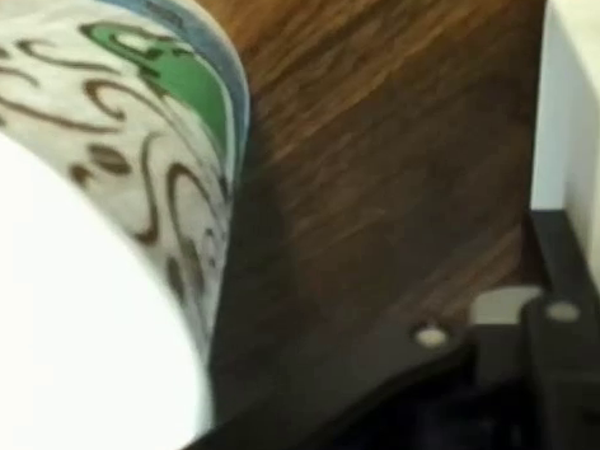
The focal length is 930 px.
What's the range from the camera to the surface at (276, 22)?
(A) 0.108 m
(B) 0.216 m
B
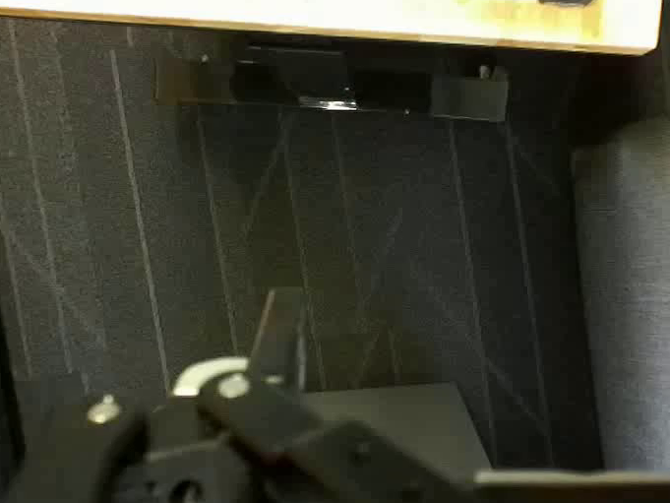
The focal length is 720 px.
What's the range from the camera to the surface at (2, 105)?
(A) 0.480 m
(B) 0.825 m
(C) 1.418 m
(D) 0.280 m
C
